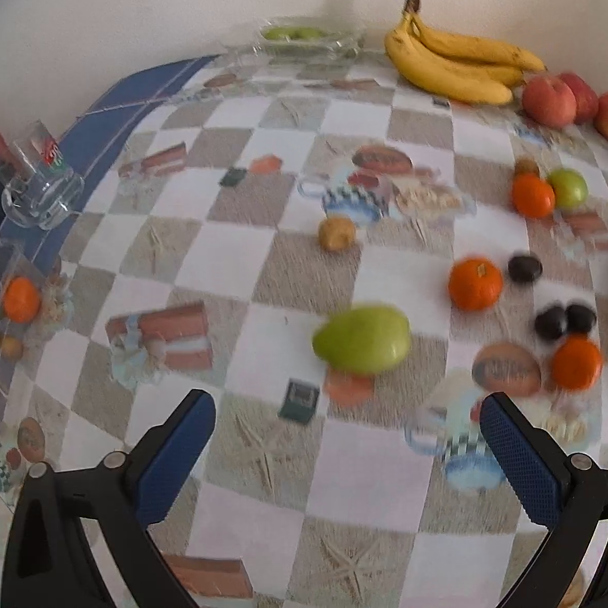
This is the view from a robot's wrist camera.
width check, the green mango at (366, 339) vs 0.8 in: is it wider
Yes
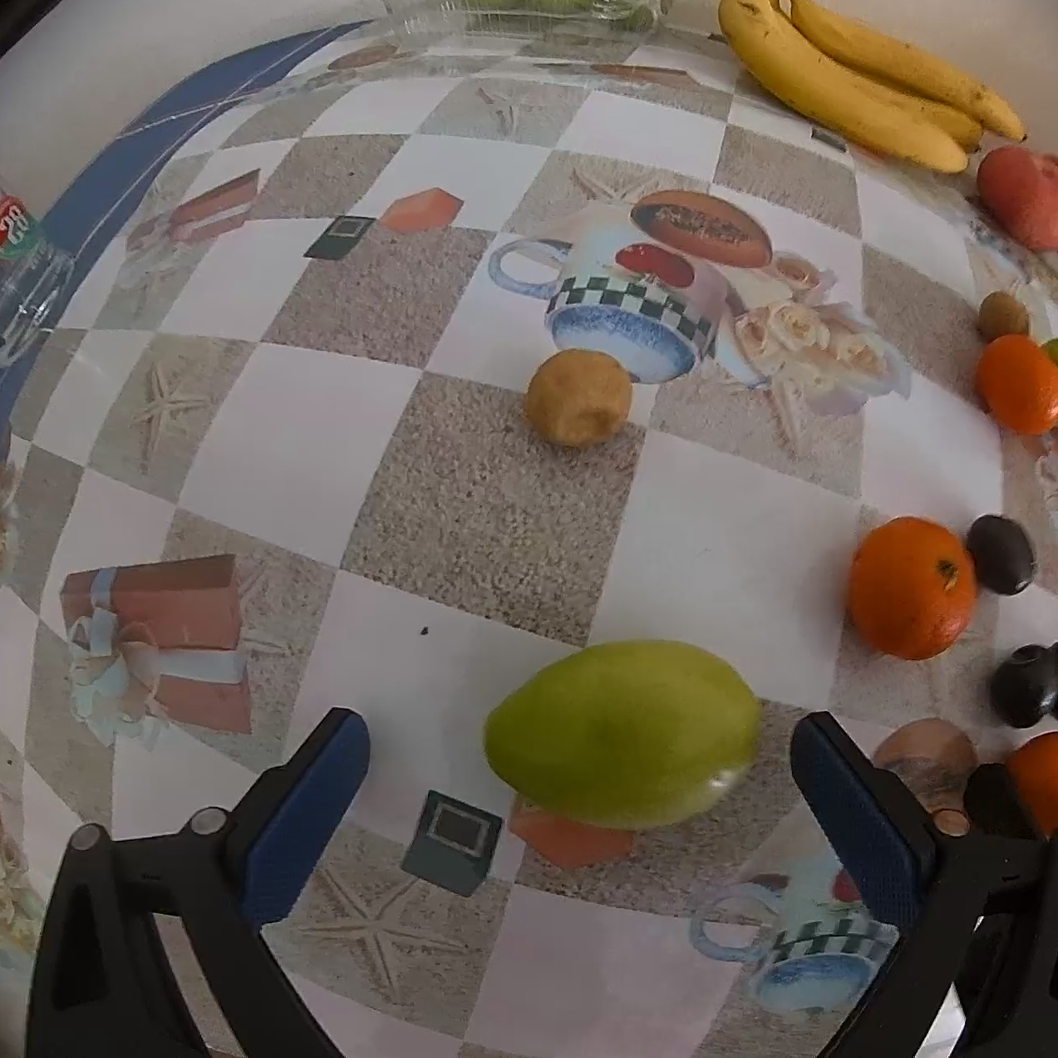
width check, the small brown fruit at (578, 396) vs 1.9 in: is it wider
No
